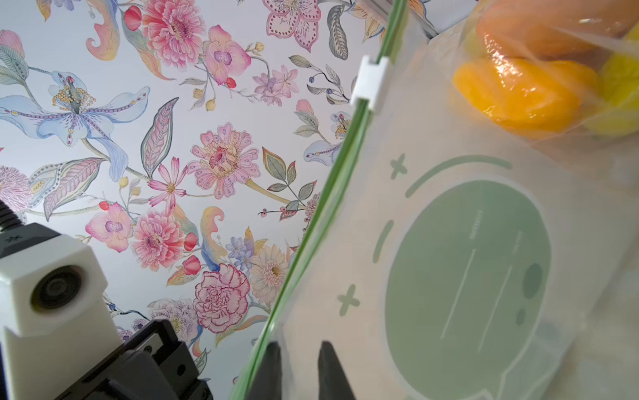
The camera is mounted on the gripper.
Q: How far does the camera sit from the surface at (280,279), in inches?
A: approx. 26.0 inches
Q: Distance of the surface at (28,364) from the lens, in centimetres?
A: approx. 10.9 centimetres
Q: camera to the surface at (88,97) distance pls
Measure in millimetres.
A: approx. 500 millimetres
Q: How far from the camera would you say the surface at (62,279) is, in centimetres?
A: approx. 11.0 centimetres
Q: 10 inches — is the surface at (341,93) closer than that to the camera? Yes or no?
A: no
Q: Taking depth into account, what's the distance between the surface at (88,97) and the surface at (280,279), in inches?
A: approx. 20.9 inches
